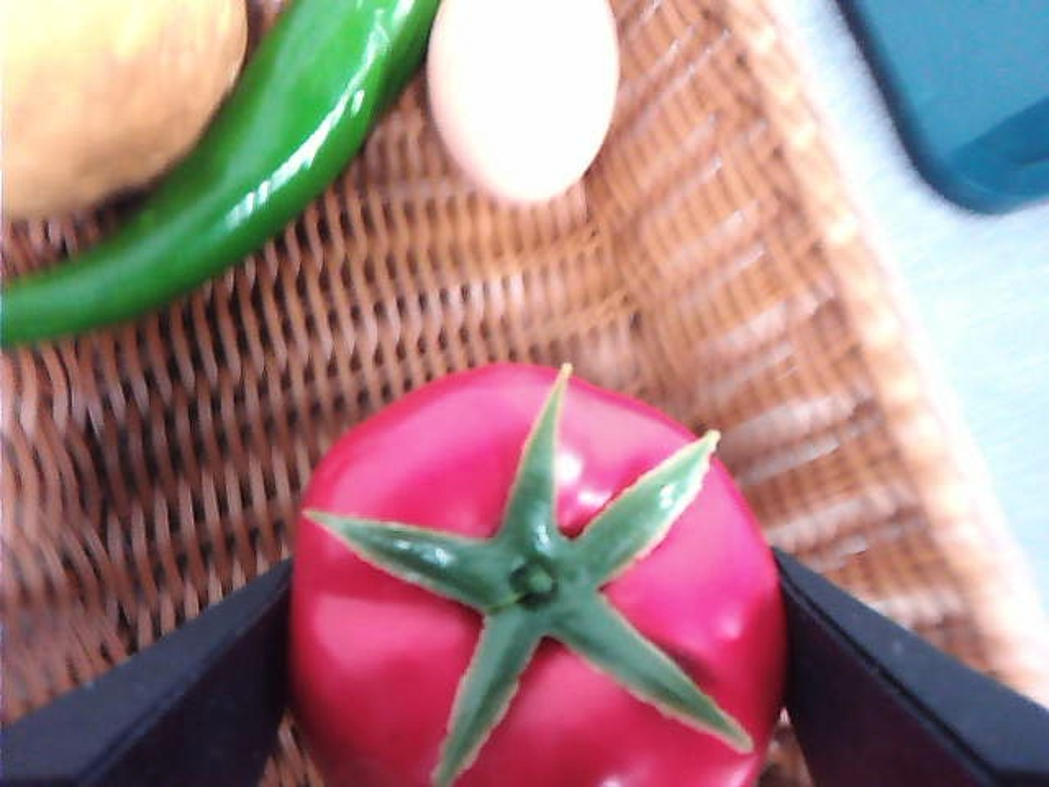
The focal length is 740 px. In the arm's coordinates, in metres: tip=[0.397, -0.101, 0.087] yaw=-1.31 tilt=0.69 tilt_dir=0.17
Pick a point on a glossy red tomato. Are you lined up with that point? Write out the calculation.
Glossy red tomato: at (541, 591)
Spot straight below the gripper: (542, 573)
Offset right in the picture ≈ -0.001 m
Offset up in the picture ≈ -0.005 m
Picture right, in the arm's axes = (cos(yaw), sin(yaw)) = (cos(-1.31), sin(-1.31)) = (0.258, -0.966)
Picture up, in the arm's axes = (-sin(yaw), cos(yaw)) = (0.966, 0.258)
Move = offset right * picture right + offset up * picture up = -0.001 * (0.258, -0.966) + (-0.005) * (0.966, 0.258) = (-0.005, 0.000) m
Target = tip + move = (0.397, -0.101) + (-0.005, 0.000) = (0.392, -0.101) m
Length of the move = sqrt((-0.005)^2 + 0.000^2) = 0.005 m
Lined up (within 0.02 m)? 0.005 < 0.02, so yes
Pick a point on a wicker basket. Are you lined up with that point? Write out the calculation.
Wicker basket: at (494, 281)
Spot straight below the gripper: (542, 573)
Offset right in the picture ≈ -0.008 m
Offset up in the picture ≈ 0.077 m
Picture right, in the arm's axes = (cos(yaw), sin(yaw)) = (cos(-1.31), sin(-1.31)) = (0.258, -0.966)
Picture up, in the arm's axes = (-sin(yaw), cos(yaw)) = (0.966, 0.258)
Move = offset right * picture right + offset up * picture up = -0.008 * (0.258, -0.966) + 0.077 * (0.966, 0.258) = (0.072, 0.028) m
Target = tip + move = (0.397, -0.101) + (0.072, 0.028) = (0.469, -0.073) m
Length of the move = sqrt(0.072^2 + 0.028^2) = 0.077 m
Lined up (within 0.02 m)? 0.077 >= 0.02, so no
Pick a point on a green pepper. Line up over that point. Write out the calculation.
Green pepper: at (248, 164)
Spot straight below the gripper: (542, 573)
Offset right in the picture ≈ -0.062 m
Offset up in the picture ≈ 0.088 m
Picture right, in the arm's axes = (cos(yaw), sin(yaw)) = (cos(-1.31), sin(-1.31)) = (0.258, -0.966)
Picture up, in the arm's axes = (-sin(yaw), cos(yaw)) = (0.966, 0.258)
Move = offset right * picture right + offset up * picture up = -0.062 * (0.258, -0.966) + 0.088 * (0.966, 0.258) = (0.069, 0.083) m
Target = tip + move = (0.397, -0.101) + (0.069, 0.083) = (0.466, -0.018) m
Length of the move = sqrt(0.069^2 + 0.083^2) = 0.108 m
Already lined up (within 0.02 m)? 0.108 >= 0.02, so no
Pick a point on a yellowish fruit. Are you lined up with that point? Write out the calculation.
Yellowish fruit: at (99, 82)
Spot straight below the gripper: (542, 573)
Offset right in the picture ≈ -0.079 m
Offset up in the picture ≈ 0.082 m
Picture right, in the arm's axes = (cos(yaw), sin(yaw)) = (cos(-1.31), sin(-1.31)) = (0.258, -0.966)
Picture up, in the arm's axes = (-sin(yaw), cos(yaw)) = (0.966, 0.258)
Move = offset right * picture right + offset up * picture up = -0.079 * (0.258, -0.966) + 0.082 * (0.966, 0.258) = (0.059, 0.097) m
Target = tip + move = (0.397, -0.101) + (0.059, 0.097) = (0.456, -0.004) m
Length of the move = sqrt(0.059^2 + 0.097^2) = 0.114 m
Lined up (within 0.02 m)? 0.114 >= 0.02, so no
